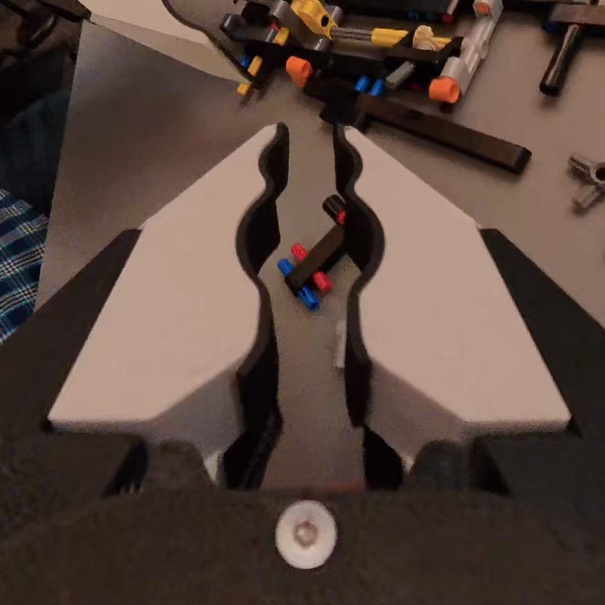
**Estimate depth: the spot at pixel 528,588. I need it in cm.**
5.3

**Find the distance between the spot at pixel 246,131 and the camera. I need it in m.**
0.237

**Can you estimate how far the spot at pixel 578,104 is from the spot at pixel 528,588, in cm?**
15.9

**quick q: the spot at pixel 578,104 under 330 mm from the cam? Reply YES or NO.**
YES.

